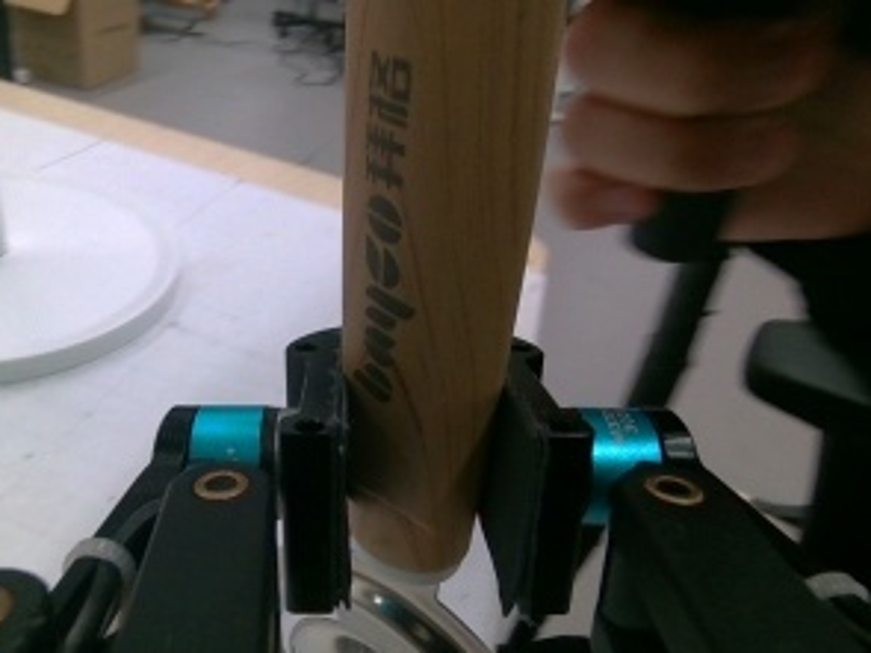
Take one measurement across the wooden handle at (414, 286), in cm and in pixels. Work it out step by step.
Real span ≈ 2.2 cm
Endpoints: (348, 285), (519, 288)
Apparent span = sqrt((519 - 348)^2 + (288 - 285)^2) = 171 px
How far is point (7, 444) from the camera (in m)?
0.27
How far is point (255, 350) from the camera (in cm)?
34.6
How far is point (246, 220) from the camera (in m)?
0.46
